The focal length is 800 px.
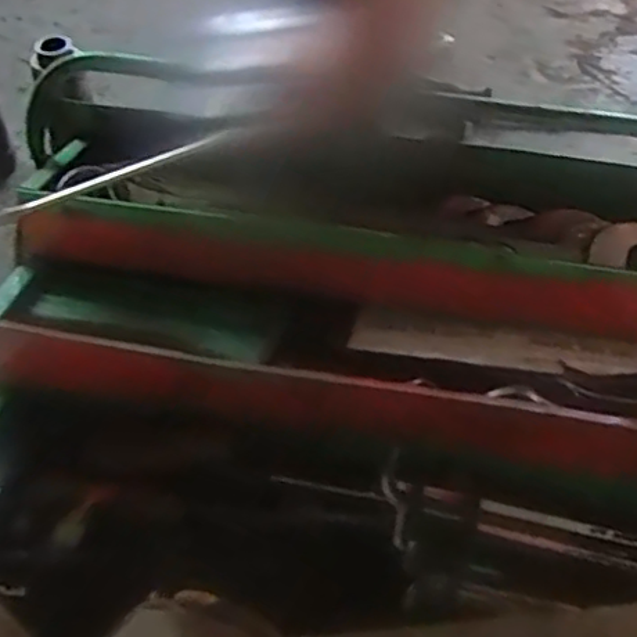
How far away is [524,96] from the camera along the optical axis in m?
0.934

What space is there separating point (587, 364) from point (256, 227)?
23.3cm

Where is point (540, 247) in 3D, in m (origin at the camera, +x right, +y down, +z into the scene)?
(0.142, -0.047, 0.506)

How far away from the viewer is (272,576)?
55.4 cm

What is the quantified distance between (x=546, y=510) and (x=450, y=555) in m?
0.078

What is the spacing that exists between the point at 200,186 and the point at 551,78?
58.0cm

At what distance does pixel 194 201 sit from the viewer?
54.2cm

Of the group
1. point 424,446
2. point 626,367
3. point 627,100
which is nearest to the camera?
point 626,367

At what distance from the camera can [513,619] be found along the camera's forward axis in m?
0.512

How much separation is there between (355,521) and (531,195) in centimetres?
24.8

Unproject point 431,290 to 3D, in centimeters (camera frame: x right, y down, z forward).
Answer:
(7.7, -2.1, 54.5)

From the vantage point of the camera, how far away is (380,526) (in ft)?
1.832

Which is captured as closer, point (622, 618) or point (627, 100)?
point (622, 618)

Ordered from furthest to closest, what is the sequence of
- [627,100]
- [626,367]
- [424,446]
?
1. [627,100]
2. [424,446]
3. [626,367]

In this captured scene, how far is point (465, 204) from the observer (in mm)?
552

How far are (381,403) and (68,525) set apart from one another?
20.7cm

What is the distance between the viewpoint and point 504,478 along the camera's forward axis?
21.57 inches

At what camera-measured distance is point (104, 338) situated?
500 millimetres

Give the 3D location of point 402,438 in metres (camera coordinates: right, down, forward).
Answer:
(0.055, 0.075, 0.538)

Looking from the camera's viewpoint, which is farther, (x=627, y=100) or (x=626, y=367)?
(x=627, y=100)

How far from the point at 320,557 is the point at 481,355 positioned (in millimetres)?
176

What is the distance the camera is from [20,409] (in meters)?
0.517
